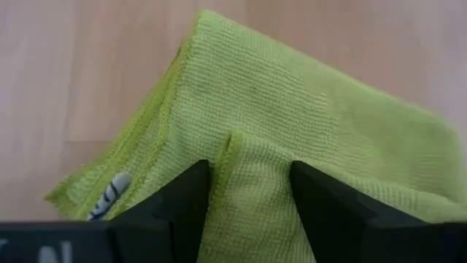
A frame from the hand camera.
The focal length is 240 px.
What's the left-right and up-down distance between where the gripper is pointing and the cloth at pixel [251, 191]?
=> 0.1 inches to the left, 0.3 inches down
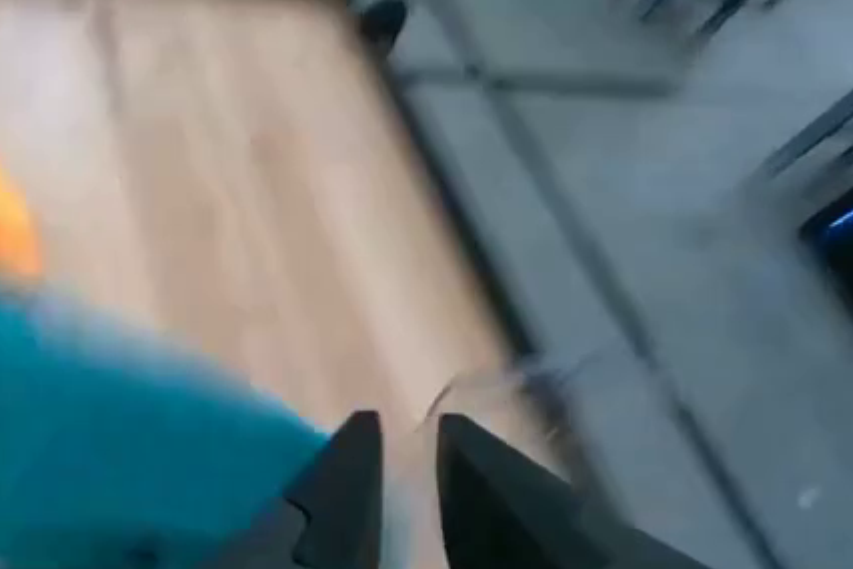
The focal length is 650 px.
What's the left-right and up-down distance between where the gripper is pointing and the teal cloth at pixel [87, 455]?
=> 2.4 inches to the left, 0.3 inches down
